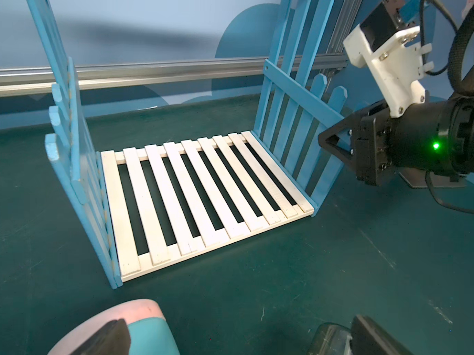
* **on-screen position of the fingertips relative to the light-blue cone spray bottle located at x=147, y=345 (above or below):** Above.
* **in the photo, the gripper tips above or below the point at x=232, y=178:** Below.
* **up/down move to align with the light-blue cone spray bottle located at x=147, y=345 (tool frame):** 0.075 m down.
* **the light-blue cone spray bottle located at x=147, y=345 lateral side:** Left.
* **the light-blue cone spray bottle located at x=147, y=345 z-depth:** 0.160 m.
